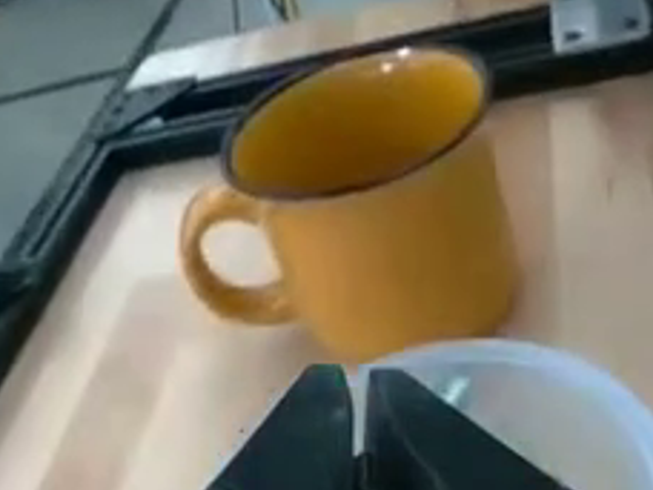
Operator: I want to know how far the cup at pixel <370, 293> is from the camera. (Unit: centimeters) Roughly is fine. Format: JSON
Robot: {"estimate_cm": 36}
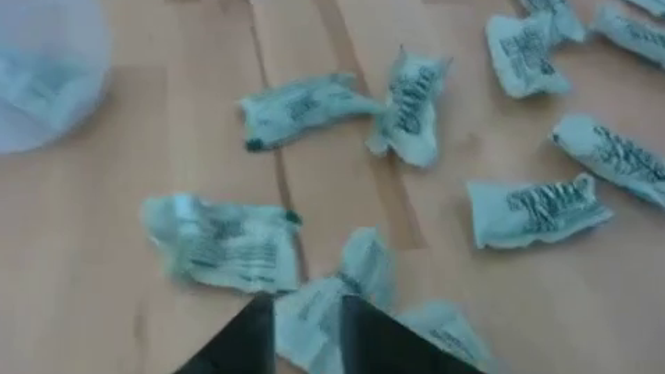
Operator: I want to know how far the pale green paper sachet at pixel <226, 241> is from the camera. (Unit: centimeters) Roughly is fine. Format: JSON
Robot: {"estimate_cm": 15}
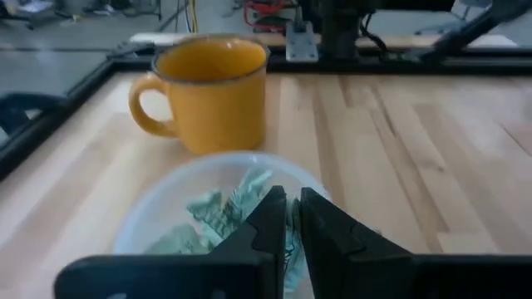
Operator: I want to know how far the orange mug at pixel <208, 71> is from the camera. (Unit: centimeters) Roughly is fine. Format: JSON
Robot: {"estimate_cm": 30}
